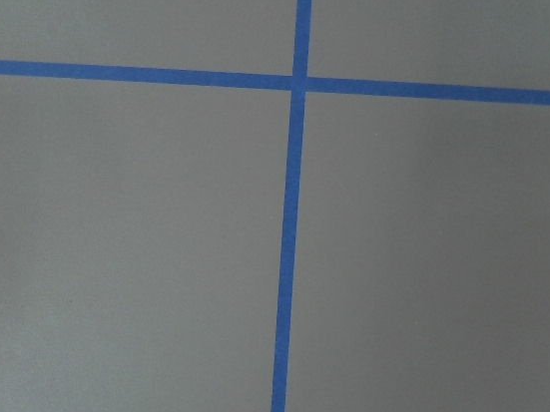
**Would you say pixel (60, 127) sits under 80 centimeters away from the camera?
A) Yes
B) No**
A

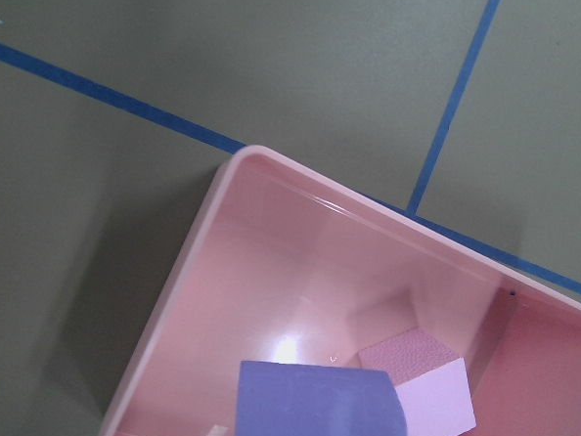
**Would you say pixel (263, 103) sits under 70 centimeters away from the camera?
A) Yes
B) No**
A

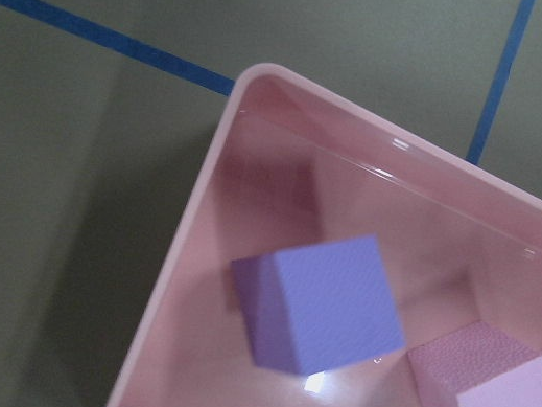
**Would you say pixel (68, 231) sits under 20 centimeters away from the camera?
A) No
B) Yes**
A

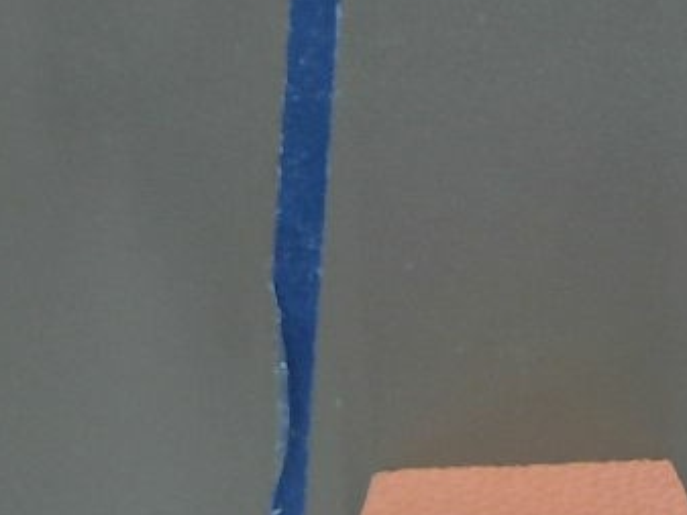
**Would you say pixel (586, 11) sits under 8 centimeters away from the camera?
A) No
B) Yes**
A

